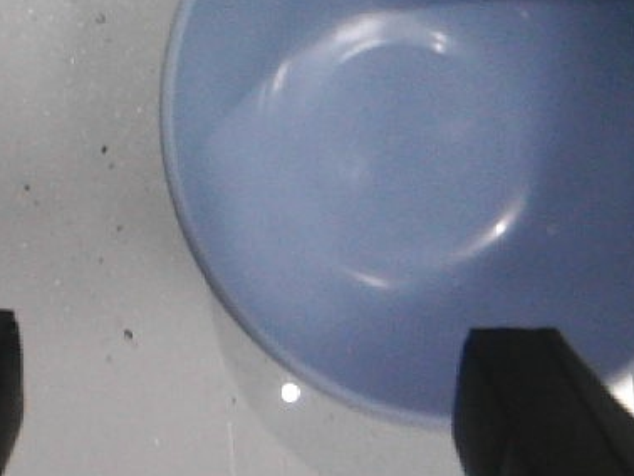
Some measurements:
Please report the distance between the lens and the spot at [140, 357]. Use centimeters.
23.0
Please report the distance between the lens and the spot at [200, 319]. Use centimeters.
23.3
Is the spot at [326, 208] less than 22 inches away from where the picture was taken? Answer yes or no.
yes
